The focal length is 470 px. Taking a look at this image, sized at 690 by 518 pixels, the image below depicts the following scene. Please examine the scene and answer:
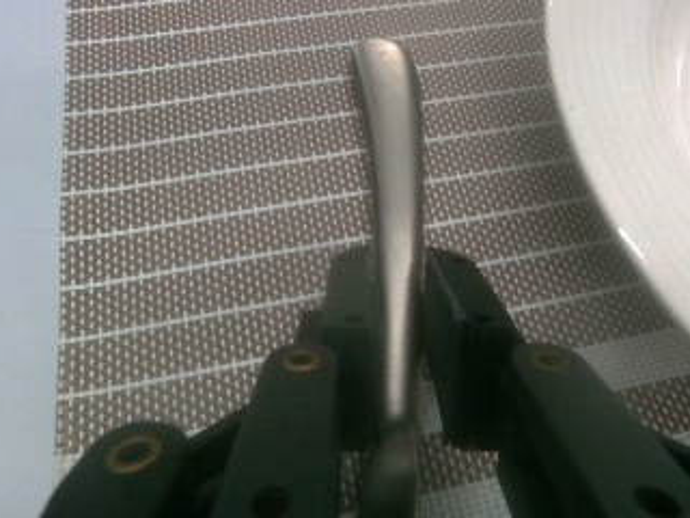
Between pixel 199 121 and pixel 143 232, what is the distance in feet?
0.113

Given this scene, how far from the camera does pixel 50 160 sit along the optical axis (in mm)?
125

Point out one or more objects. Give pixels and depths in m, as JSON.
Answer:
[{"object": "metal utensil handle", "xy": [393, 195], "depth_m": 0.106}]

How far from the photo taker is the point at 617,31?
0.105m

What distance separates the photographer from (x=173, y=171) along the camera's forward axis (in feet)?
0.407

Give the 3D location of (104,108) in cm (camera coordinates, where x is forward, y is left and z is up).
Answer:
(13.1, 6.7, 4.2)

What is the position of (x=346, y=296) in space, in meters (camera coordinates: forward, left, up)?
(0.082, 0.000, -0.007)

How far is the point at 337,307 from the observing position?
0.079 metres

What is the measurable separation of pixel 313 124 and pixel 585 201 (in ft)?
0.251

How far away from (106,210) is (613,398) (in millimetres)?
117

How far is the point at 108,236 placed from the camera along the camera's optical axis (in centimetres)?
11.8

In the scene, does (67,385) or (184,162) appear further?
(184,162)

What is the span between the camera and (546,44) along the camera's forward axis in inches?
3.86

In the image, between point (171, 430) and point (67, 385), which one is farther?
point (67, 385)

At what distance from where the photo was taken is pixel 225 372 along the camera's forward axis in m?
0.106

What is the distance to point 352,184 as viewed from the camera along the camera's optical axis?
12.1 centimetres

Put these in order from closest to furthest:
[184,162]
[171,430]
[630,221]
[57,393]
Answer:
1. [171,430]
2. [630,221]
3. [57,393]
4. [184,162]

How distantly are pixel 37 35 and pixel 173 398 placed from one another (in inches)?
4.60
